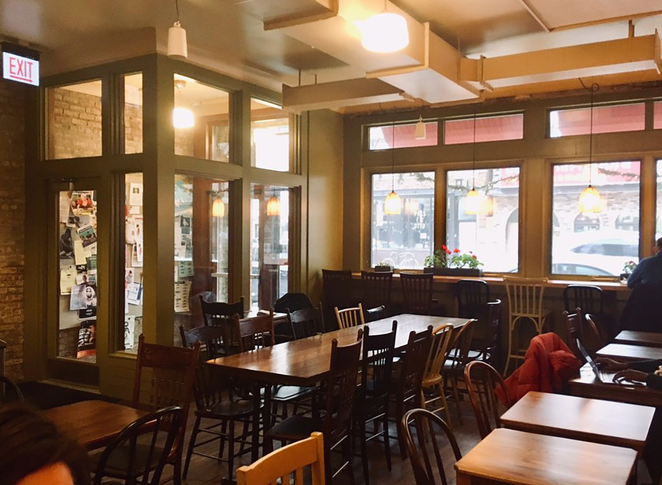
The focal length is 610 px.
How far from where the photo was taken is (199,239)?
6.03 meters

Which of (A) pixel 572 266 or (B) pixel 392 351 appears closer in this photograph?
(B) pixel 392 351

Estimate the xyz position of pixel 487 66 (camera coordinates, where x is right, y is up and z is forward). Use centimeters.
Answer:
(139, 157, 544)

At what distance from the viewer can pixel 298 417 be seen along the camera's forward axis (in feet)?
12.0

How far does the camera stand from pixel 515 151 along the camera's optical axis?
7.15 metres

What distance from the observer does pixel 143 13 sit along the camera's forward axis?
4.79m

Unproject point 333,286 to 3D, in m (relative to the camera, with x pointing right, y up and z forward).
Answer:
(0.03, -0.54, 7.53)

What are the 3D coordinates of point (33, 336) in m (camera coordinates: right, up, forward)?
(-2.99, -0.94, 6.12)

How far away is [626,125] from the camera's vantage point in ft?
22.0

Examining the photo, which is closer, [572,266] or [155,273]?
[155,273]

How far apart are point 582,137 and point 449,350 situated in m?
3.23

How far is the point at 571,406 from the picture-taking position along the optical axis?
2.72 metres

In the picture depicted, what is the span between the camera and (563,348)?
3560 mm

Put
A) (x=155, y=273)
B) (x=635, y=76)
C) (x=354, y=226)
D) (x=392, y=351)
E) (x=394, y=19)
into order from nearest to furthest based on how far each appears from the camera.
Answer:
(x=394, y=19), (x=392, y=351), (x=155, y=273), (x=635, y=76), (x=354, y=226)

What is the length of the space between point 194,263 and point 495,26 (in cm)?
348

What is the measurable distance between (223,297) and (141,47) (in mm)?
2515

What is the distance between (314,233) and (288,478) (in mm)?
5812

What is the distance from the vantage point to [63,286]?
6031 millimetres

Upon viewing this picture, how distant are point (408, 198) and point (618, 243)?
2551 millimetres

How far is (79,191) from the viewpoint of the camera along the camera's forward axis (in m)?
5.96

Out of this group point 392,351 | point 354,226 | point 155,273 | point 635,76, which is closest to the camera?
point 392,351

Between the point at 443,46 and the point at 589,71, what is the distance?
3.99ft

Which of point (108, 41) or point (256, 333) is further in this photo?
point (108, 41)
